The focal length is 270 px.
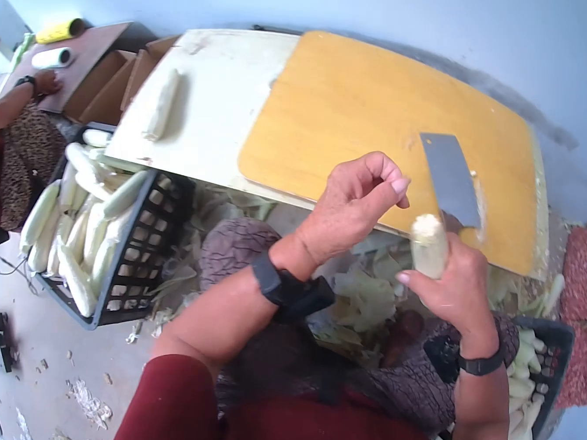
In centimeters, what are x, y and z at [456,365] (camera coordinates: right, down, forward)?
(19.6, 17.5, 24.5)

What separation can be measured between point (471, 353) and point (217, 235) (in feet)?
1.079

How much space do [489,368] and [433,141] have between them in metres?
0.384

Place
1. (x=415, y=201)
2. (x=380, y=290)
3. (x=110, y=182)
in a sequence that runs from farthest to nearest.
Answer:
1. (x=380, y=290)
2. (x=110, y=182)
3. (x=415, y=201)

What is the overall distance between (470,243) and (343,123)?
29.7 cm

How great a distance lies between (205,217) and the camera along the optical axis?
2.373ft

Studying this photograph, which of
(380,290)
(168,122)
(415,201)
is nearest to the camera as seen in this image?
(415,201)

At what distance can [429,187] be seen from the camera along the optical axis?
0.406 metres

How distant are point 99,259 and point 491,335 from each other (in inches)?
27.68

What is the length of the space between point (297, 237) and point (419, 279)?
0.147 meters

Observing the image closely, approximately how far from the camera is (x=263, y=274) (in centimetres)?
24.3

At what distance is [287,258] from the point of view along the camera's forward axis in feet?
0.796

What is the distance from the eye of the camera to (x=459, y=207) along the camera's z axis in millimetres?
392

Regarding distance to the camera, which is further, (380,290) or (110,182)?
(380,290)

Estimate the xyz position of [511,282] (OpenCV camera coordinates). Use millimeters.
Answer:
(656, 190, 596)

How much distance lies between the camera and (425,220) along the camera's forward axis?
233 mm

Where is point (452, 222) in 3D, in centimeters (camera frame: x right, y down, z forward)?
(25.6, 0.4, 38.0)

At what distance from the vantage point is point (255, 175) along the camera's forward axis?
1.324ft

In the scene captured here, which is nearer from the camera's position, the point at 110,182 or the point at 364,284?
the point at 110,182

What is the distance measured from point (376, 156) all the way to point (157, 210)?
51.5 centimetres

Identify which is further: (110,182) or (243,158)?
(110,182)

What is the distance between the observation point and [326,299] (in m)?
0.292

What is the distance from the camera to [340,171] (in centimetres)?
23.2
